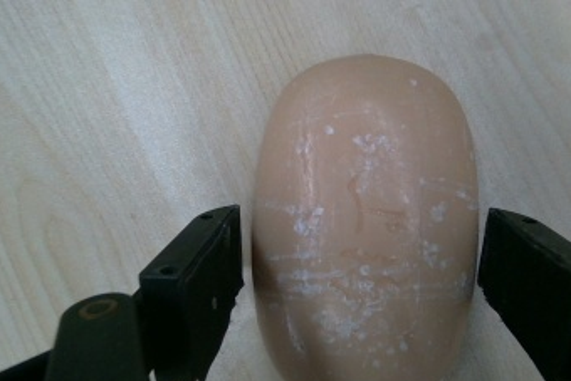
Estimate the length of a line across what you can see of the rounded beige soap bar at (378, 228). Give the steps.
Actual size ≈ 4.8 cm
Edges: (254, 228), (476, 228)
Size in the image = 476 - 254 = 222 px
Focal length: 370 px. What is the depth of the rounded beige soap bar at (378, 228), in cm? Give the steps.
Depth = focal length · actual size / size in the image = 370 · 4.8 / 222 = 8.0 cm
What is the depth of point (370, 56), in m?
0.08
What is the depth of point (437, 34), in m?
0.11
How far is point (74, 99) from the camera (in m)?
0.11
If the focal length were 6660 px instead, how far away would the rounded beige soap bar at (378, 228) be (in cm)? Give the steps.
Depth = focal length · actual size / size in the image = 6660 · 4.8 / 222 = 144.0 cm
